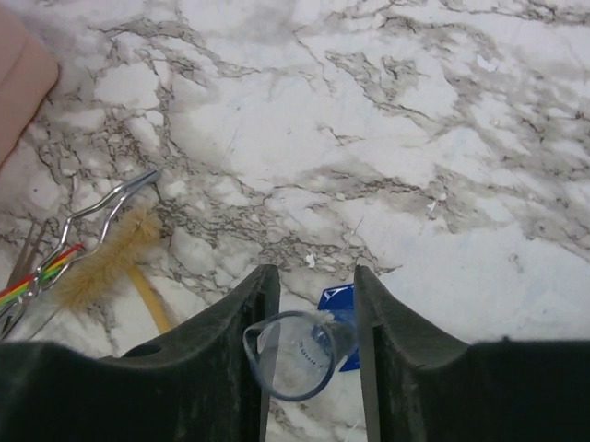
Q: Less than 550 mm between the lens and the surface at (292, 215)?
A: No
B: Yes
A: B: Yes
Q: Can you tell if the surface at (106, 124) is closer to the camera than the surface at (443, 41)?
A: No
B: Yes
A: A: No
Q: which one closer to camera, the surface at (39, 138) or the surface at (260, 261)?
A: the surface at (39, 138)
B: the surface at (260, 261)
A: B: the surface at (260, 261)
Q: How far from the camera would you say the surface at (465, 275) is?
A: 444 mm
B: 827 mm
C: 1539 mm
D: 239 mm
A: D: 239 mm
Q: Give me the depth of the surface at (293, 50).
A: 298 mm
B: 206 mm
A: A: 298 mm
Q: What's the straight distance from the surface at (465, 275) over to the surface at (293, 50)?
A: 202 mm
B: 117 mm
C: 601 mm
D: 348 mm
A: A: 202 mm
